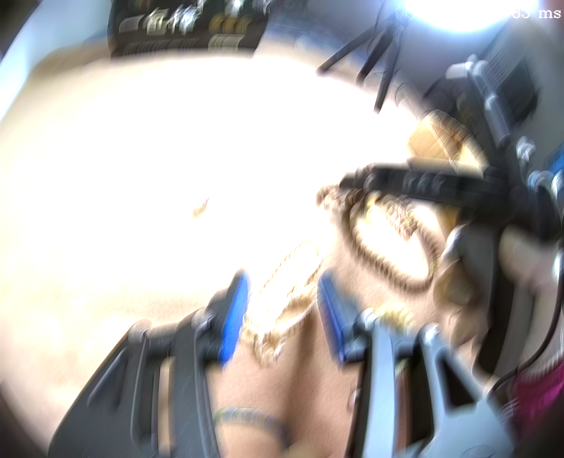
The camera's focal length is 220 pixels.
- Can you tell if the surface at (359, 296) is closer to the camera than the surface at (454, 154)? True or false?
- true
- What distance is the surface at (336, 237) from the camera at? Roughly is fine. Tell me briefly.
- I'd say 6 in.
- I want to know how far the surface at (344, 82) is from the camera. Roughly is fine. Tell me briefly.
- Its depth is about 12 in.
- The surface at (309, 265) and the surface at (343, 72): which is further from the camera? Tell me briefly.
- It would be the surface at (343, 72).
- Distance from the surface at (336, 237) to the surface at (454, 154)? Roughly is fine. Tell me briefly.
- About 14 in, straight-line.
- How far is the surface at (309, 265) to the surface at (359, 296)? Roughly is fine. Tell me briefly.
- 2 in or so.
